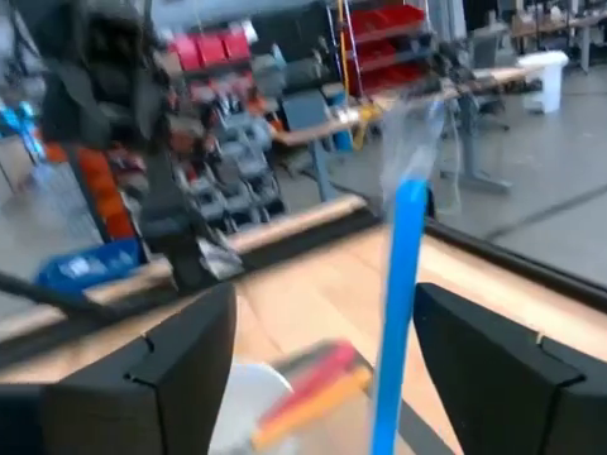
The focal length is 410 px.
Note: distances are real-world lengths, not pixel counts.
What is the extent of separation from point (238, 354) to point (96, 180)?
223.5cm

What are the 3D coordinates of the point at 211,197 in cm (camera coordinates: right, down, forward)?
(-50.8, -16.3, 223.7)

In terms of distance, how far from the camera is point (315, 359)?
0.450m

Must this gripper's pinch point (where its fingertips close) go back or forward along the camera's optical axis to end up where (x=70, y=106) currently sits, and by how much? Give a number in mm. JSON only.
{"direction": "forward", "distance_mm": 185}

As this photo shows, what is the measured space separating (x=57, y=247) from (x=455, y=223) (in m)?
3.024

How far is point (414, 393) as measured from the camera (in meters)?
0.380

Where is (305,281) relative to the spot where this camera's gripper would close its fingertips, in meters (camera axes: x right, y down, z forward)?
(-0.003, 0.061, 0.505)

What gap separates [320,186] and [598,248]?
1.576 metres

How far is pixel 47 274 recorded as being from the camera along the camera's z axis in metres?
2.158

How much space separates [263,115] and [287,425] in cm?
214.3

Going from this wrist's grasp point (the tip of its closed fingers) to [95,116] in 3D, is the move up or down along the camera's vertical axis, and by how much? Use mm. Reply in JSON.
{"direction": "up", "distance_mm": 97}

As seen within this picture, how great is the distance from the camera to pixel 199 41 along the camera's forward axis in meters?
2.007

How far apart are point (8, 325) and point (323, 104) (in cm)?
200.7

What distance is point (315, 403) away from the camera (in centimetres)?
27.3

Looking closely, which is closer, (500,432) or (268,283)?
(500,432)

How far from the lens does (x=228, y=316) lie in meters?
0.092

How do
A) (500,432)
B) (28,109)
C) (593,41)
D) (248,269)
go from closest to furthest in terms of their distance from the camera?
(500,432) → (28,109) → (248,269) → (593,41)

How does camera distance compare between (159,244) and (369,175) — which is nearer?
(159,244)

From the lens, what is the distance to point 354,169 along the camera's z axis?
407.9cm

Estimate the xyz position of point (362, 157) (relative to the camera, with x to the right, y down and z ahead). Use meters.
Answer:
(0.600, -0.725, 4.291)

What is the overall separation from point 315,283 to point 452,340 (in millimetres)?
516

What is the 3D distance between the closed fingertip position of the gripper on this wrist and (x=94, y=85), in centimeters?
30.3

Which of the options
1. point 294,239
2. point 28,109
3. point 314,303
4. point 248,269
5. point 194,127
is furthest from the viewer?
point 294,239

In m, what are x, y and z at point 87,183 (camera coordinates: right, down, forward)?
(-1.288, -0.260, 2.377)

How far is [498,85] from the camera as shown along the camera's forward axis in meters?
2.878

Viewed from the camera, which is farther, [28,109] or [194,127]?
[194,127]

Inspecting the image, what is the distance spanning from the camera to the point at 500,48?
159.30 inches
